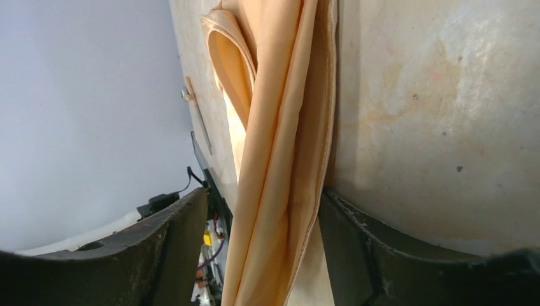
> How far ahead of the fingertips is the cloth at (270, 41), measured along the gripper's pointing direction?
Looks like 1.2 in.
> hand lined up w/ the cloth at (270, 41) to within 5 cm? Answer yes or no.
no
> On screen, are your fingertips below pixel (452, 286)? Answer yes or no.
No.
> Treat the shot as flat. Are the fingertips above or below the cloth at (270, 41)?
In the shot, the fingertips are below the cloth at (270, 41).
